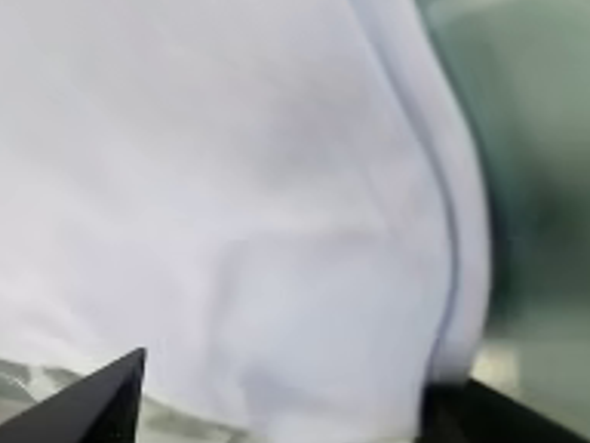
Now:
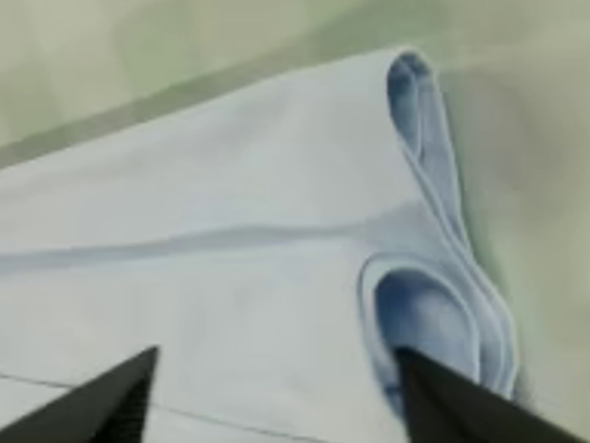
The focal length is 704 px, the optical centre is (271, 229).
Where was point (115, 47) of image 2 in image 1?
out of view
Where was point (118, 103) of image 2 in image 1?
out of view
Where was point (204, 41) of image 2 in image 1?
out of view
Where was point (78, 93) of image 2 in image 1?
out of view
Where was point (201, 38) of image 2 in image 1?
out of view
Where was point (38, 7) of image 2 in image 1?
out of view
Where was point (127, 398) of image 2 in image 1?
on the gripper
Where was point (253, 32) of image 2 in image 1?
out of view
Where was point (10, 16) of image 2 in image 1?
out of view
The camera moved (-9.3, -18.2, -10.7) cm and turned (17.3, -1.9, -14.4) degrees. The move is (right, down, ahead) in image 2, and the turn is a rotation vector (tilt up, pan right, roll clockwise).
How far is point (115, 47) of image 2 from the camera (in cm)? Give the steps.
In image 1: out of view, so can't triangulate
Depth by eye: about 25.4 cm
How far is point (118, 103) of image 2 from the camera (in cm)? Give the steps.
In image 1: out of view, so can't triangulate
Depth by eye: about 26.3 cm
